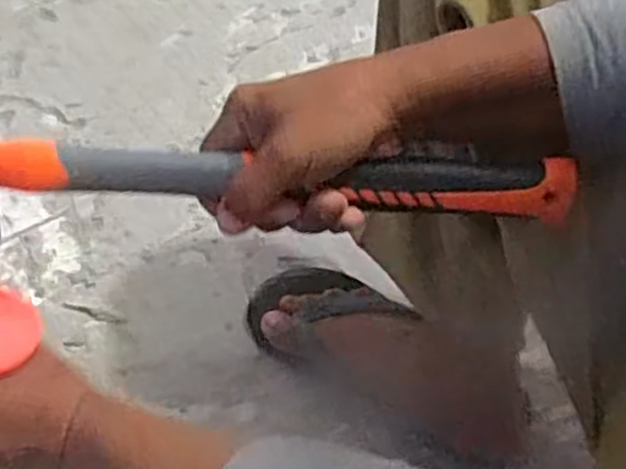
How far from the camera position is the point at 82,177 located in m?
0.432

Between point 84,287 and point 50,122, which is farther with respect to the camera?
point 50,122

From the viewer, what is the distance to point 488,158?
43.8cm

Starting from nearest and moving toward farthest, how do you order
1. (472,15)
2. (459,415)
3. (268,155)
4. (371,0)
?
1. (268,155)
2. (472,15)
3. (459,415)
4. (371,0)

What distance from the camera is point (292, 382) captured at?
2.293ft

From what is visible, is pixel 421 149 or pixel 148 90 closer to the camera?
pixel 421 149

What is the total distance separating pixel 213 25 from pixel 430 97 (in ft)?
2.122

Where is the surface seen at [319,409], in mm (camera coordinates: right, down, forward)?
(6, 152, 689)

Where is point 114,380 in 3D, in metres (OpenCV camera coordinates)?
(-0.175, 0.129, 0.690)

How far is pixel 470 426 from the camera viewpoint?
0.690 meters

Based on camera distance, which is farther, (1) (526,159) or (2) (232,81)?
(2) (232,81)

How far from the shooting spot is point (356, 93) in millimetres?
413

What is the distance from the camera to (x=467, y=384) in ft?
2.277

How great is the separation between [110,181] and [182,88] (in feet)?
1.715

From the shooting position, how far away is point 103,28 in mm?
972

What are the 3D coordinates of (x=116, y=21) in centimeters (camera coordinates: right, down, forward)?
(-24.6, -26.8, 98.3)

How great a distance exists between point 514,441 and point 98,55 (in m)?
0.634

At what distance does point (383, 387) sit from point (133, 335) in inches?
9.02

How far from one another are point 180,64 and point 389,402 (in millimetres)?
496

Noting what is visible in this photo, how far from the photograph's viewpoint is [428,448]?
0.683m

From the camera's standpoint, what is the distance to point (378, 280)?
71.6 centimetres

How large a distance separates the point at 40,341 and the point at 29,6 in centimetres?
67.2

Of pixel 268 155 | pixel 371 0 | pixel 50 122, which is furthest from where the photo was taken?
pixel 371 0
